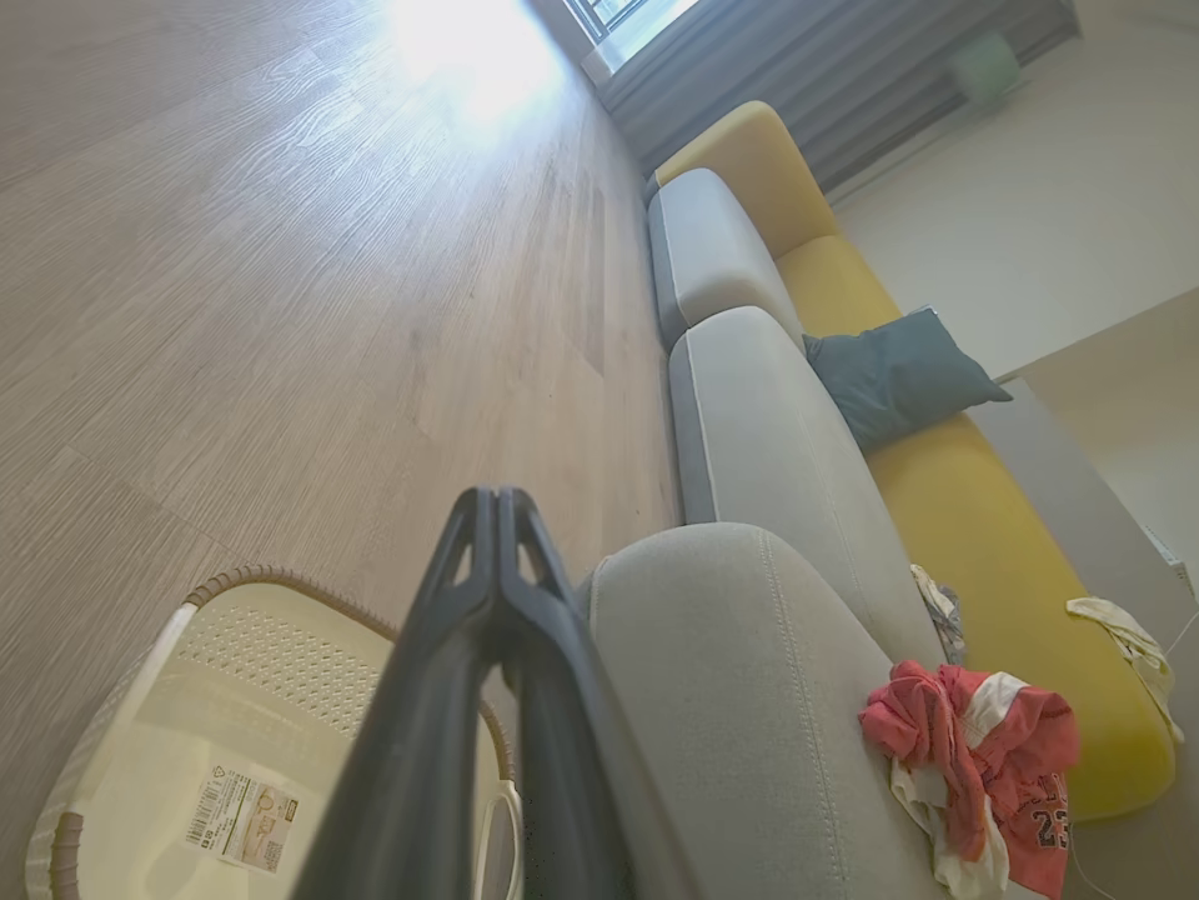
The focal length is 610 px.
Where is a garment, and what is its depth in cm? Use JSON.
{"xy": [968, 723], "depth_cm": 51.4}
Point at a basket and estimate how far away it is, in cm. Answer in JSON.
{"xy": [185, 804], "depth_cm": 42.5}
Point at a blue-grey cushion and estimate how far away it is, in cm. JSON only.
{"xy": [901, 379], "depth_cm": 171.9}
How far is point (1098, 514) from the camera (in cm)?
149.1
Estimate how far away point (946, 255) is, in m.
2.475
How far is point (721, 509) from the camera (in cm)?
125.0
